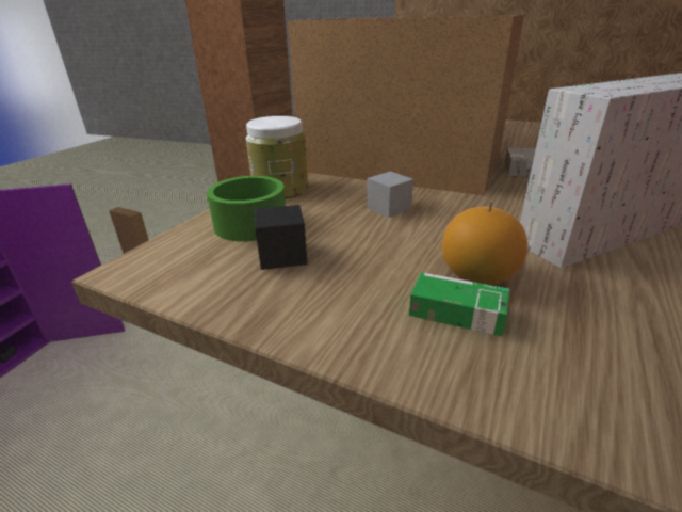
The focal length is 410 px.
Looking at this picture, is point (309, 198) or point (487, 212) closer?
point (487, 212)

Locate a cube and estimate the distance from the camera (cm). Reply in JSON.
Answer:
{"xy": [280, 237], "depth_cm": 40.9}

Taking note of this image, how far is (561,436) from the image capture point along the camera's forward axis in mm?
251

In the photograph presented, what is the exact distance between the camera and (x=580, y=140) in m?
0.363

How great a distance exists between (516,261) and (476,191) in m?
0.250

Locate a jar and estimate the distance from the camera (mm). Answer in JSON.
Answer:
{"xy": [278, 152], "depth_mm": 546}

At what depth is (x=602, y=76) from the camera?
0.867 metres

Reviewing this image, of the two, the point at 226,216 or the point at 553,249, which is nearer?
the point at 553,249

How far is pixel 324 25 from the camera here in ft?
1.848

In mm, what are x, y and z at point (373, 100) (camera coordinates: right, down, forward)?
(46, -220, 584)

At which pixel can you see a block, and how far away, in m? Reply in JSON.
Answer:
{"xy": [389, 193], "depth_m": 0.509}

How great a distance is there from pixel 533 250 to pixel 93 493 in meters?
1.373

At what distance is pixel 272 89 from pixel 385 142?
116.4 centimetres

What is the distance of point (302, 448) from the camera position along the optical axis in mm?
1296

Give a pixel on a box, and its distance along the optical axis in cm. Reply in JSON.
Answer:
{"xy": [460, 303], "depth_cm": 33.0}

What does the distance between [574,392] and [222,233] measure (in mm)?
380

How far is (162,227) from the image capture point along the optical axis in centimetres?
269.7

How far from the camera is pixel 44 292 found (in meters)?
1.636

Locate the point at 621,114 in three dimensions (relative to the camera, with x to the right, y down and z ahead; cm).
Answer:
(23.8, -11.9, 34.8)

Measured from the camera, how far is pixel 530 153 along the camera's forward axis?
2.169 ft

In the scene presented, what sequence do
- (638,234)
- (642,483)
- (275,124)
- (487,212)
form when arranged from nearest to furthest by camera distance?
(642,483) → (487,212) → (638,234) → (275,124)
